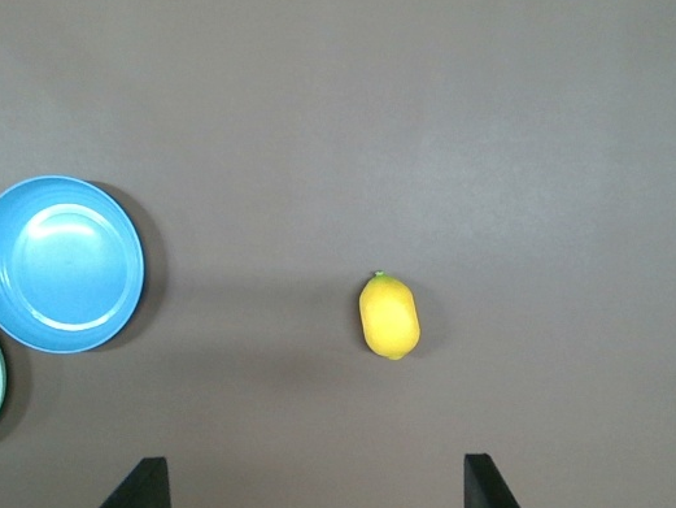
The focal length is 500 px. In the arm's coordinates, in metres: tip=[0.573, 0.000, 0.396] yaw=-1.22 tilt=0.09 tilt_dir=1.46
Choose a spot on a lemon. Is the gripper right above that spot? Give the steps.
Lemon: at (387, 299)
Spot straight below the gripper: (365, 312)
Offset right in the image ~ 0.022 m
Offset up in the image ~ 0.013 m
Image right, in the arm's axes = (cos(yaw), sin(yaw)) = (cos(-1.22), sin(-1.22)) = (0.344, -0.939)
Image up, in the arm's axes = (-sin(yaw), cos(yaw)) = (0.939, 0.344)
Move = offset right * image right + offset up * image up = 0.022 * (0.344, -0.939) + 0.013 * (0.939, 0.344) = (0.020, -0.016) m
Goal = tip + move = (0.573, 0.000) + (0.020, -0.016) = (0.593, -0.016) m
Distance to move = sqrt(0.020**2 + (-0.016)**2) = 0.026 m
Lined up (within 0.02 m)? 0.026 >= 0.02, so no
